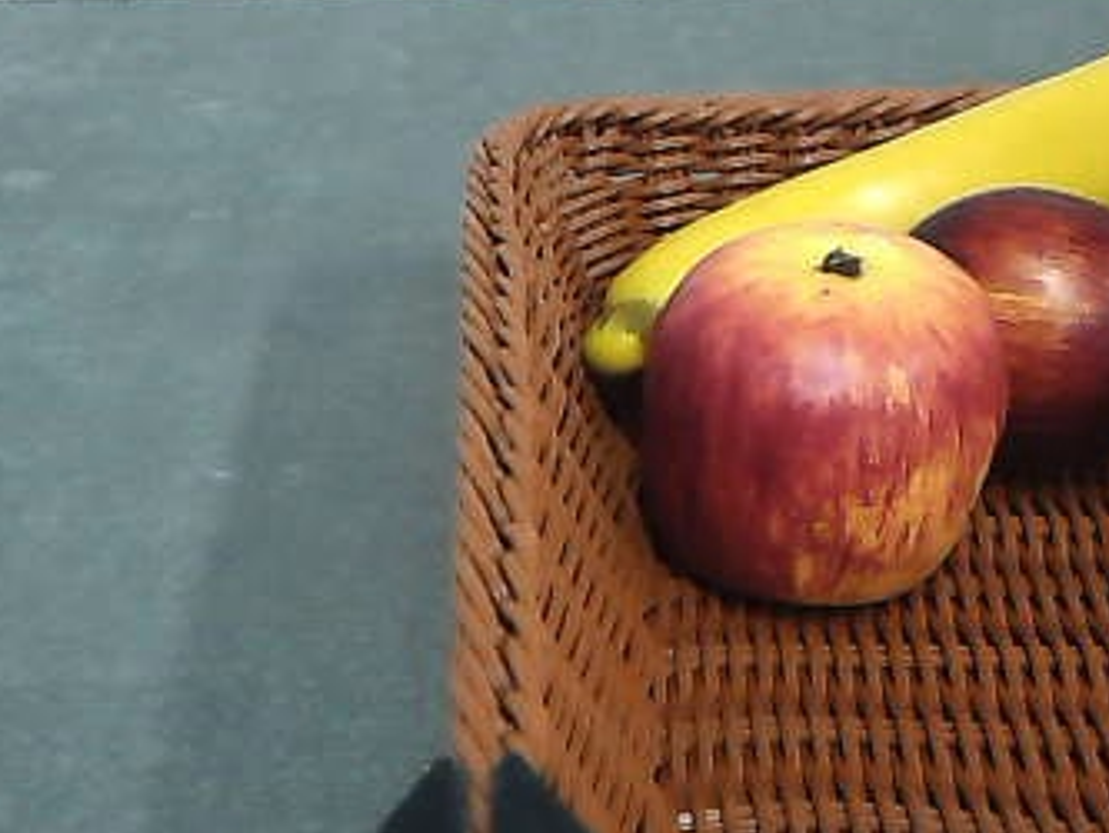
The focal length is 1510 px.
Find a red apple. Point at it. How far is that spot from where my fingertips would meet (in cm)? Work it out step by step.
Where the fingertips would meet: at (493, 802), depth ~ 12.3 cm
Red apple: at (824, 384), depth ~ 27.2 cm
Ahead = object depth - fingertip depth = 27.2 - 12.3 = 14.9 cm
Right of the fingertips ~ 6.1 cm
Down from the fingertips ~ -3.9 cm
Distance = sqrt(ahead**2 + right**2 + down**2) = sqrt(14.9**2 + 6.1**2 + (-3.9)**2) = 16.6 cm
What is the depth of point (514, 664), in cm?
22.0
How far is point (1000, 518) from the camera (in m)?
0.33
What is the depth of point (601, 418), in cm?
33.3
